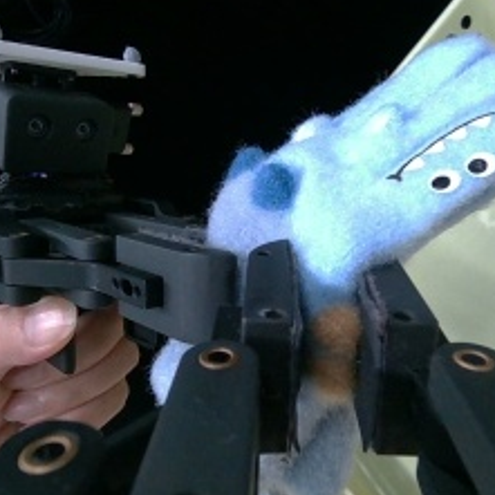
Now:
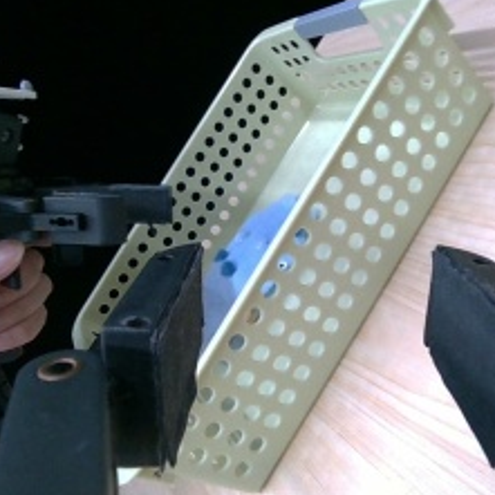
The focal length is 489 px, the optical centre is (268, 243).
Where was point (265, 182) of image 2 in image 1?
hidden
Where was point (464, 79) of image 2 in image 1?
out of view
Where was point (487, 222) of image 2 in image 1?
out of view
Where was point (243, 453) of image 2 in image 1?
out of view
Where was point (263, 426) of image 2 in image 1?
out of view
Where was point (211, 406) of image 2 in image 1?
out of view
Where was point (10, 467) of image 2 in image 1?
on the gripper
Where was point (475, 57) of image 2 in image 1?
out of view
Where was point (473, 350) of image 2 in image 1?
on the gripper
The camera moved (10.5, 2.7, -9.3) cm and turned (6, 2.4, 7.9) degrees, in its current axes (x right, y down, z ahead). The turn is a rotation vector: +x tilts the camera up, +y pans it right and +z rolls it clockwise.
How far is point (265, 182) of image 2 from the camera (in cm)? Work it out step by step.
Match in image 1: hidden, so can't triangulate
Estimated depth ≈ 44.3 cm
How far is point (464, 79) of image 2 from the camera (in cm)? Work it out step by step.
Match in image 1: out of view, so can't triangulate
Estimated depth ≈ 26.8 cm
